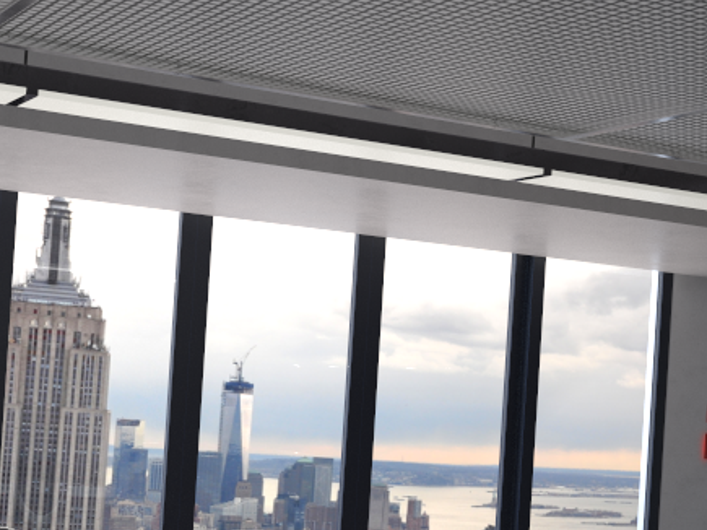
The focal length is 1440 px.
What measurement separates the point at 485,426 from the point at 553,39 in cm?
620

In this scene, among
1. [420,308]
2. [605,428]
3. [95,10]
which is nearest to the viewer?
[95,10]

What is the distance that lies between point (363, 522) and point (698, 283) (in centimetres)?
293

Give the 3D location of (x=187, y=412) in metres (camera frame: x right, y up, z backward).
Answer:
(-0.92, -0.81, -7.93)

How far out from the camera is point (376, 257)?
8632 millimetres

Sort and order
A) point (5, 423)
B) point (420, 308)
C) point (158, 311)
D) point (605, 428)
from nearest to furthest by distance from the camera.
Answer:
point (5, 423) → point (158, 311) → point (420, 308) → point (605, 428)

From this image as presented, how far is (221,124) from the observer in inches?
187

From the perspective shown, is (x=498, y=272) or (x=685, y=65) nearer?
(x=685, y=65)

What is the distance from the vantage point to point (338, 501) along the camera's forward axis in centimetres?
843

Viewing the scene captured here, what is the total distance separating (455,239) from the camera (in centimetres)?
837

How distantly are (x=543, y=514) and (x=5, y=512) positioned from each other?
11.5ft

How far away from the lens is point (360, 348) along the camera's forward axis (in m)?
8.54

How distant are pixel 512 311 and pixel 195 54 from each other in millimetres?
6117

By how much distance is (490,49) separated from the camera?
3.10 meters

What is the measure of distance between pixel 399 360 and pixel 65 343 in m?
2.13

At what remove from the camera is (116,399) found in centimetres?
772

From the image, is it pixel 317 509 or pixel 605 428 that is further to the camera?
pixel 605 428

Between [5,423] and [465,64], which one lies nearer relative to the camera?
[465,64]

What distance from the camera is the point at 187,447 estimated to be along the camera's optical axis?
791cm

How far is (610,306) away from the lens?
9.51 metres

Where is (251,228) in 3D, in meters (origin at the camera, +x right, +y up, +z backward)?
(-0.58, 0.21, -8.22)

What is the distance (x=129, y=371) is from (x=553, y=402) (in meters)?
2.88

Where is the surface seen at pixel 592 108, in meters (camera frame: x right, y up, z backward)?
(0.57, 0.37, -3.63)
